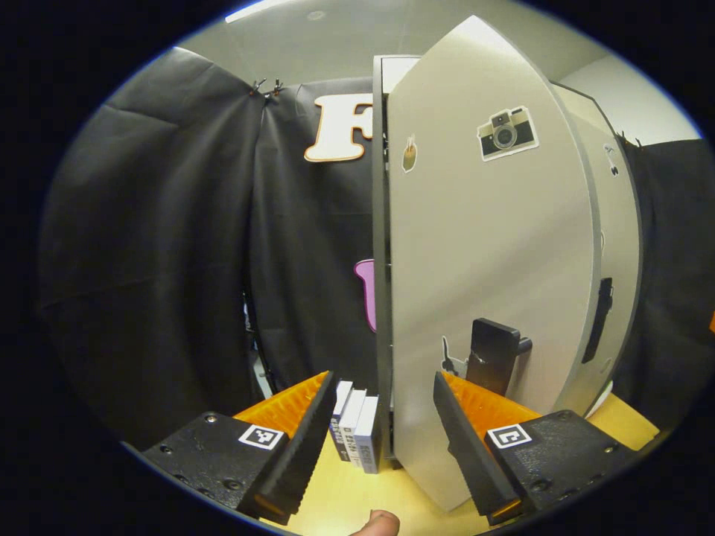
From where the picture was taken, pixel <269, 260> is about 67.8 centimeters away.
The distance from pixel <234, 374> to pixel <371, 359> is 43.3 centimeters.
The camera is separated from pixel <272, 272> by 68.7 centimeters.
